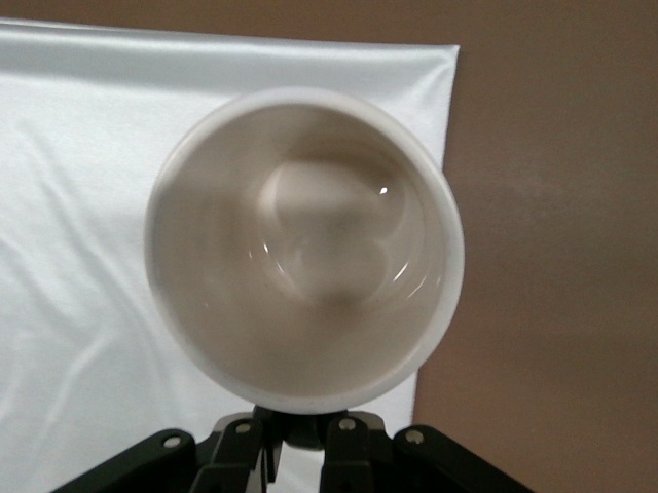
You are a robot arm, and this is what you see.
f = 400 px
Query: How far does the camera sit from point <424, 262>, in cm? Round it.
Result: Looks like 17 centimeters.
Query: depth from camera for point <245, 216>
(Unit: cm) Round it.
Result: About 18 centimeters from the camera.
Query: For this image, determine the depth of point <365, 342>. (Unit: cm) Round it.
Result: It's about 15 centimeters away.
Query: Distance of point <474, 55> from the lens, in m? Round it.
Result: Roughly 0.29 meters from the viewpoint.
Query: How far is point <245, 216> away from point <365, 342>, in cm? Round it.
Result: Approximately 8 centimeters.
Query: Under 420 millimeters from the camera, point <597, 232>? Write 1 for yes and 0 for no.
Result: 1
